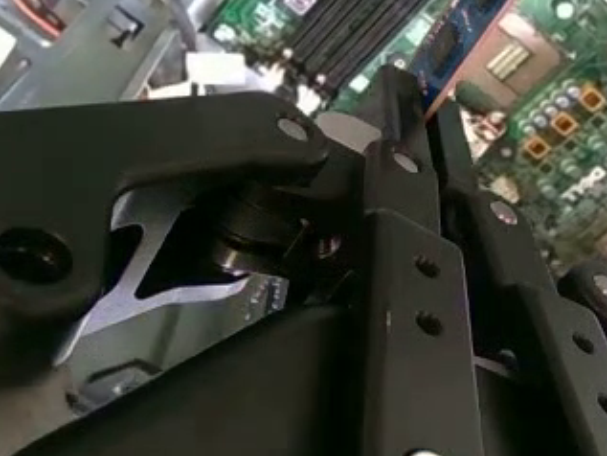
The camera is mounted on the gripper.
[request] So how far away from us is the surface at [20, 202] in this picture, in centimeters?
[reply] Roughly 7.8 centimeters from the viewpoint.
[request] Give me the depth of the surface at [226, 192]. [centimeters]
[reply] That's 10.6 centimeters.
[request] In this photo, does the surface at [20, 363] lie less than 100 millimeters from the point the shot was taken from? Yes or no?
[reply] Yes
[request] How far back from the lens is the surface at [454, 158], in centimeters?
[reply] The camera is 13.2 centimeters from the surface at [454, 158].
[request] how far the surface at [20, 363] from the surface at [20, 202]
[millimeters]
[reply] Roughly 16 millimeters.
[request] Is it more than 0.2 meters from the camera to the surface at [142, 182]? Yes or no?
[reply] No
